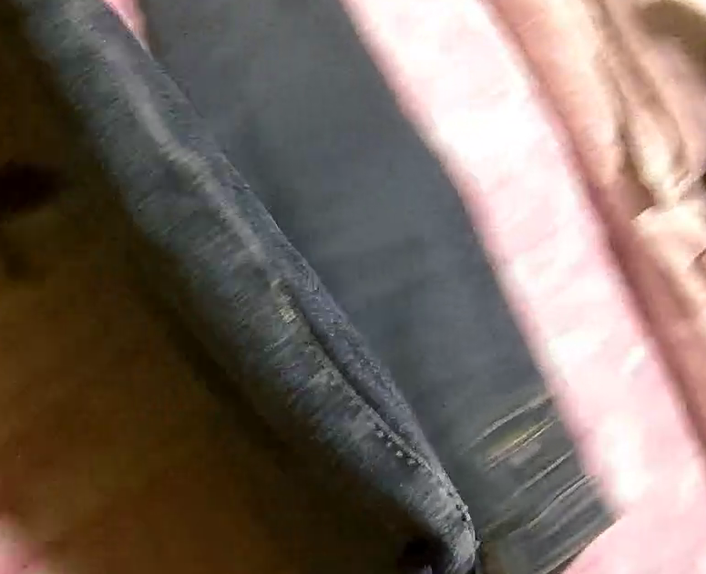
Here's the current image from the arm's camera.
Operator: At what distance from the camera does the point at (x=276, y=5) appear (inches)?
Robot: 18.3 in.
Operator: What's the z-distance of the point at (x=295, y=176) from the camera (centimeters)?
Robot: 39.9 cm.
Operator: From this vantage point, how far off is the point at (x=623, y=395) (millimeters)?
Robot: 580 mm.
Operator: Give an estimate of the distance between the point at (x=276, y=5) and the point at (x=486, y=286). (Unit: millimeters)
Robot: 250 mm.
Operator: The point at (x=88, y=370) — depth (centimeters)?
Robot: 28.6 cm.
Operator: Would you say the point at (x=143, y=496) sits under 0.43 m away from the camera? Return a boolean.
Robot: True
